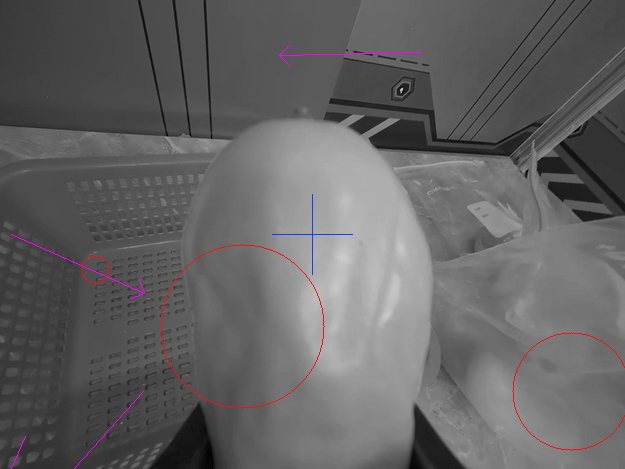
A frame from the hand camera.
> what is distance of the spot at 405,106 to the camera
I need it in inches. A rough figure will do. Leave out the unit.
20
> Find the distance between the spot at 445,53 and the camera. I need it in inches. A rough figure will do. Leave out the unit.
18
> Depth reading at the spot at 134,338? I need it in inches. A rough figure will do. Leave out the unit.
11
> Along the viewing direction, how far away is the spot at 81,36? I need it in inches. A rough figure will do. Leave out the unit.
12
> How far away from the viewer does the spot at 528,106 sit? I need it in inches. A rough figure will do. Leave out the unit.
24
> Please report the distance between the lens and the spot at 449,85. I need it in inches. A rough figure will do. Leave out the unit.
20
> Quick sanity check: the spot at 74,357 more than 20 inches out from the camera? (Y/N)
N.
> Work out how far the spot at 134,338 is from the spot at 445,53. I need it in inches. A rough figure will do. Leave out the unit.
23
